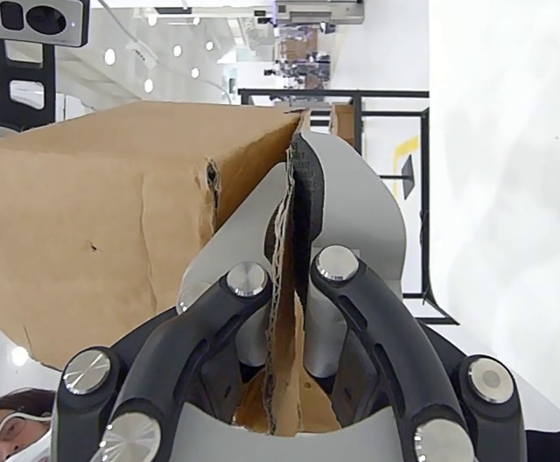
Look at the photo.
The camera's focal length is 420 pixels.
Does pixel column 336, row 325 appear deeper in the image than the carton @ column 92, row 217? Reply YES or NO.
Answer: NO
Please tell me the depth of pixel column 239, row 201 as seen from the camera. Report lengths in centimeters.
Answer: 10.9 centimeters
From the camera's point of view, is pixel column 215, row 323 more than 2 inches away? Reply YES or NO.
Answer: YES
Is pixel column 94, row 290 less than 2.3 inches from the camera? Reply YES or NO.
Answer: NO
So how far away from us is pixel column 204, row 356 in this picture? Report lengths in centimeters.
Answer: 7.8 centimeters
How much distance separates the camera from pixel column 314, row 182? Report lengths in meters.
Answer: 0.110 meters
